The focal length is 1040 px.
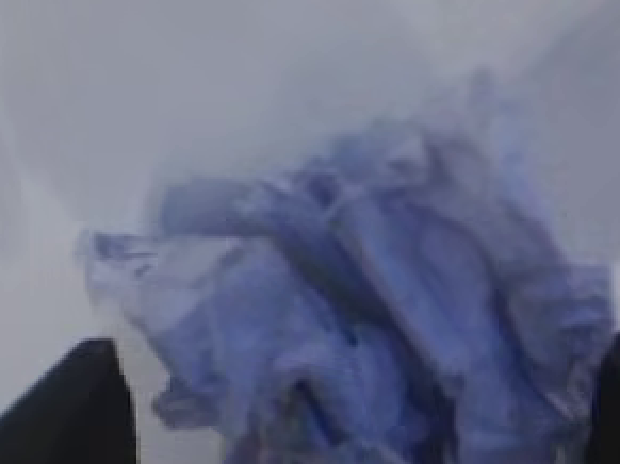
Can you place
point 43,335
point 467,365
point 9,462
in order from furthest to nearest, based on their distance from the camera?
point 43,335, point 467,365, point 9,462

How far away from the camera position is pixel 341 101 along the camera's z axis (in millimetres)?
133

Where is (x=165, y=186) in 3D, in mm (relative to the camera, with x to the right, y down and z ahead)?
(-19, -6, 139)

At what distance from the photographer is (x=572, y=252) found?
14.0 cm

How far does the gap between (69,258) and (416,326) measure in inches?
2.10

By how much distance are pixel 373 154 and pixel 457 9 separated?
0.021 metres

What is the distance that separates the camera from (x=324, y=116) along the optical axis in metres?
0.134

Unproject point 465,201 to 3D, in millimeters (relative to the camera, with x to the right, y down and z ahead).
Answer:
(18, -4, 122)

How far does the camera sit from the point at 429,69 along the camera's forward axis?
13.1cm

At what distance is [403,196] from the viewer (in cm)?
12.2

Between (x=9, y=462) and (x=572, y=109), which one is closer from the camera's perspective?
(x=9, y=462)

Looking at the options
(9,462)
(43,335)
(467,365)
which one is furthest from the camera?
(43,335)

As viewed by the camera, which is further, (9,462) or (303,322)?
(303,322)

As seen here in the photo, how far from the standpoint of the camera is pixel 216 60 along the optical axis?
132mm

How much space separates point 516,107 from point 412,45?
16 mm

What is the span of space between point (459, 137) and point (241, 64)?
0.096 ft

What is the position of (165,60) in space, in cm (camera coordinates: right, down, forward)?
(-1.8, -2.2, 13.2)

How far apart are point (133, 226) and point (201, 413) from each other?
31 millimetres

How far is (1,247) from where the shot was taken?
0.143 meters

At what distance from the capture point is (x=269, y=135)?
0.135 meters

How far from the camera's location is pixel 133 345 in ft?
0.485

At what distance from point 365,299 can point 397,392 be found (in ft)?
0.036
